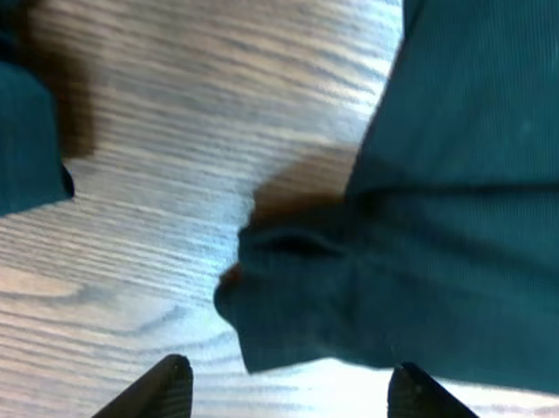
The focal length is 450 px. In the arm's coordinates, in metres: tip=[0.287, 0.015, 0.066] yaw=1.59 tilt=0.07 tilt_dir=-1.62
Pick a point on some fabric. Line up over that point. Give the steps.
Fabric: at (514, 263)
Where the gripper would land: (303, 254)
Error right in the image ≈ 0.071 m
Error up in the image ≈ -0.005 m
Image right, in the arm's axes = (cos(yaw), sin(yaw)) = (cos(1.59), sin(1.59)) = (-0.019, 1.000)
Image up, in the arm's axes = (-sin(yaw), cos(yaw)) = (-1.000, -0.019)
Move = error right * image right + error up * image up = 0.071 * (-0.019, 1.000) + (-0.005) * (-1.000, -0.019) = (0.004, 0.071) m
Goal = tip + move = (0.287, 0.015) + (0.004, 0.071) = (0.291, 0.086) m
Length of the move = sqrt(0.004^2 + 0.071^2) = 0.071 m
Already lined up (within 0.02 m)? 0.071 >= 0.02, so no
